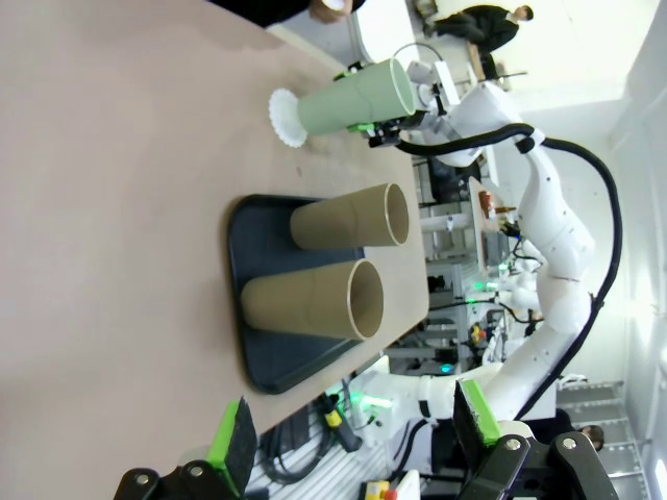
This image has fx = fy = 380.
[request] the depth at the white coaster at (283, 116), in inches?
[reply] 22.1
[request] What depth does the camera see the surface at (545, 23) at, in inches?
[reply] 129.9
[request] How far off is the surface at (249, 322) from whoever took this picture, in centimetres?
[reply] 45.1
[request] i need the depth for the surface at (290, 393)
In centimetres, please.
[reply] 51.5
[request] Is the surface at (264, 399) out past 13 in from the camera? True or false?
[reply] true
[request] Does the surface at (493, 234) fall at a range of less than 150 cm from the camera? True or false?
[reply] false
